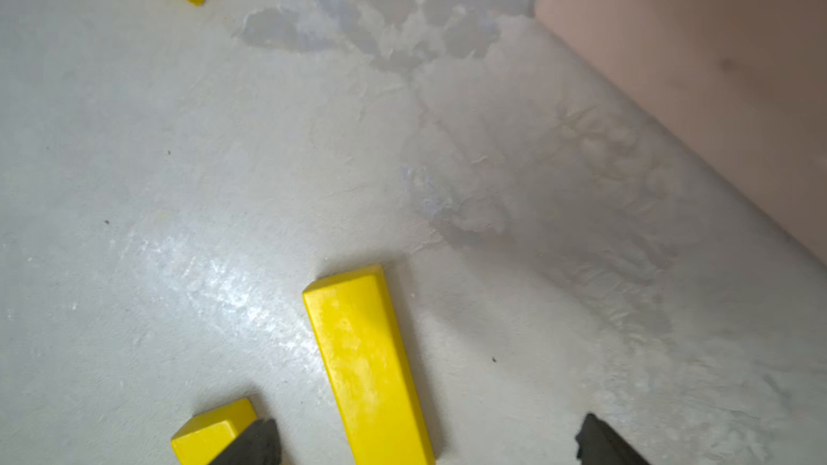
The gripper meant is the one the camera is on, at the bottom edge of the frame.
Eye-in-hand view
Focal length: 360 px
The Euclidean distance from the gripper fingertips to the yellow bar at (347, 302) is 2.3 in.
